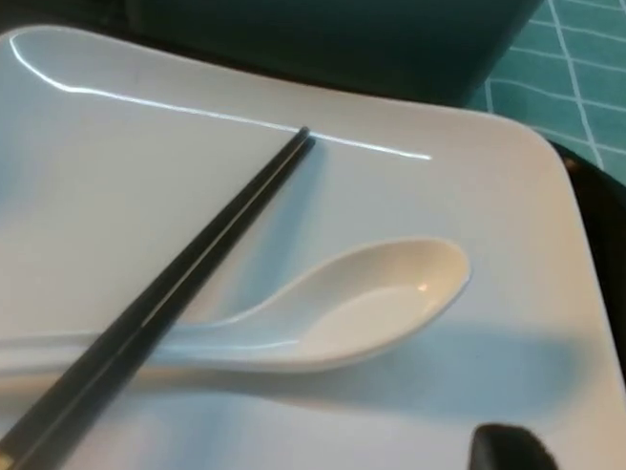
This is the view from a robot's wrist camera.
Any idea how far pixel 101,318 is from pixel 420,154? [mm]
154 millimeters
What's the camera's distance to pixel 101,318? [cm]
27.6 centimeters
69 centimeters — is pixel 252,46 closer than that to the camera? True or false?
true
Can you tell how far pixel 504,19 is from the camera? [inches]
14.5 inches
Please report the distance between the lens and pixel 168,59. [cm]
35.4 centimeters
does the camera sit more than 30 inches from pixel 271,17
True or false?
false
